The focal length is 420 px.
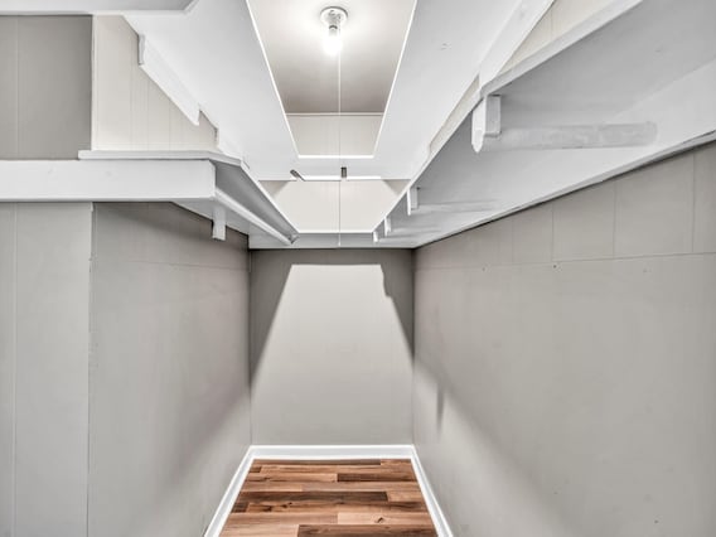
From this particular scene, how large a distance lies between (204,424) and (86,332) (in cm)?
106

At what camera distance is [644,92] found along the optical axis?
0.61 m

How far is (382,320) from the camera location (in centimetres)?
303

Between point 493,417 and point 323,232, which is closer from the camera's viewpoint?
point 493,417

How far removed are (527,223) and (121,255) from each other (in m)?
1.16

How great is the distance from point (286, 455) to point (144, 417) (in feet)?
6.32

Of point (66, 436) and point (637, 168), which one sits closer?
point (637, 168)

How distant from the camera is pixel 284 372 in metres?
3.00

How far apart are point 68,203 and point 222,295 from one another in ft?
4.06

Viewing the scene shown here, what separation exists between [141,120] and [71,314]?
2.06ft

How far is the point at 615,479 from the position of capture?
84 centimetres

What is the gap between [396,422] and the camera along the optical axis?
120 inches

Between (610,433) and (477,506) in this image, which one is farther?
(477,506)

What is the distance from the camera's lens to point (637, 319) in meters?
0.80

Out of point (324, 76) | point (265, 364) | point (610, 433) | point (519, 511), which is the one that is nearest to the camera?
point (610, 433)

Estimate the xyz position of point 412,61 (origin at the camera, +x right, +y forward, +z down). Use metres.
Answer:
(0.18, 1.40, -0.69)

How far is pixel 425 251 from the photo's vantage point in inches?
104

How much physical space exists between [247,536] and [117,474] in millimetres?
1247

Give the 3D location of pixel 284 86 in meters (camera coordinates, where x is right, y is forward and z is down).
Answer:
(-0.43, 2.42, -1.06)

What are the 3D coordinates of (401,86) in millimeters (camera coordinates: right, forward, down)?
(162, 1581, -687)

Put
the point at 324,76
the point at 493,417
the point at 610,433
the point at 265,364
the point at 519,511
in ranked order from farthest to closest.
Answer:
the point at 265,364, the point at 324,76, the point at 493,417, the point at 519,511, the point at 610,433

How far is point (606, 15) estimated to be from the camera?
42 cm

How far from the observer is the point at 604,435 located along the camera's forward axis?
34.6 inches
